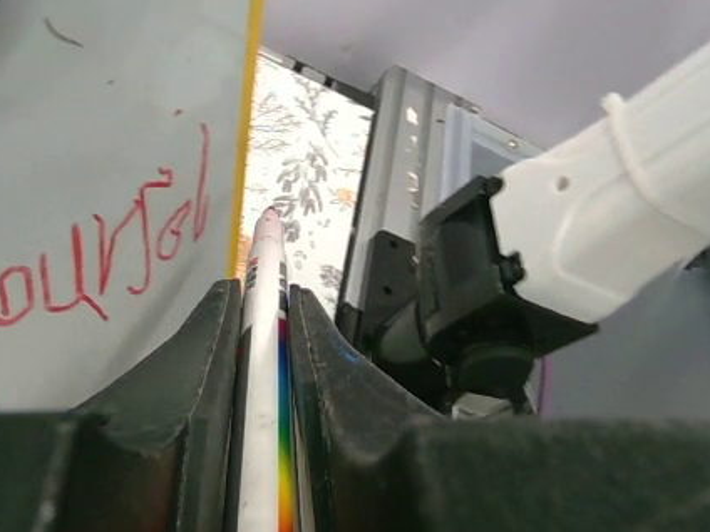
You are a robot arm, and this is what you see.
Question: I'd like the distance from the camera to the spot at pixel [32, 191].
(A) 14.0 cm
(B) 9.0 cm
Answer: (A)

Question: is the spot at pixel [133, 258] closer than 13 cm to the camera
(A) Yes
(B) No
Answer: (B)

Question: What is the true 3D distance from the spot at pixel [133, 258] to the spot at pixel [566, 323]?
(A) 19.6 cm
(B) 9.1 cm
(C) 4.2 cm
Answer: (A)

